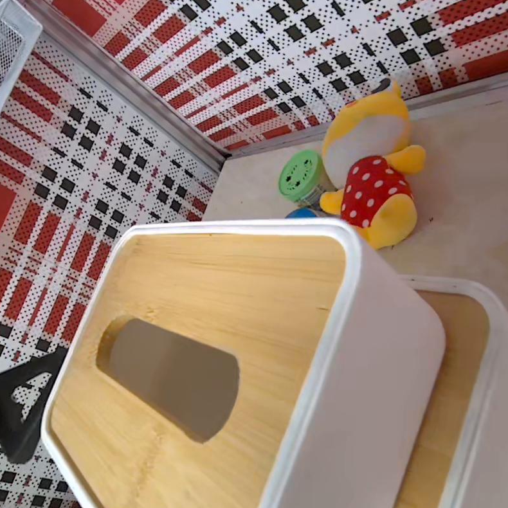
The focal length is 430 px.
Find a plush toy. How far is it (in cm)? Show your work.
Location: (373, 157)
Edges: (323, 162), (424, 165)
Apparent size = √((424 − 323)² + (165 − 162)²) = 101 px
Physical size ≈ 11.9 cm
Depth = focal length × physical size / apparent size = 430 × 11.9 / 101 = 50.7 cm
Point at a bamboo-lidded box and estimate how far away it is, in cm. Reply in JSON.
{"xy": [235, 407], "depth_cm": 13.8}
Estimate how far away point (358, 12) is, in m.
0.509
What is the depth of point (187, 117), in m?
0.848
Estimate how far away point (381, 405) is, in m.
0.132
